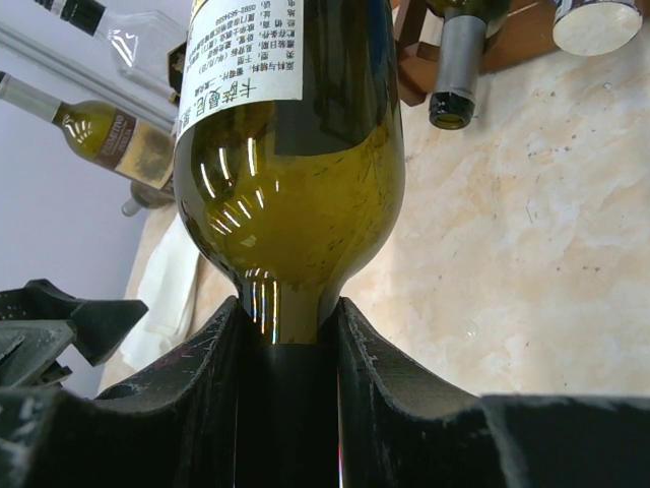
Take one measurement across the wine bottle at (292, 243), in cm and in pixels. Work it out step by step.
Physical size ≈ 5.4 cm
Edges: (197, 243), (383, 243)
Size in pixels = 383 - 197 = 186 px
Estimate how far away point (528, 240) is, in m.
0.25
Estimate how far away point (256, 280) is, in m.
0.12
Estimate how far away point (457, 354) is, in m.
0.26
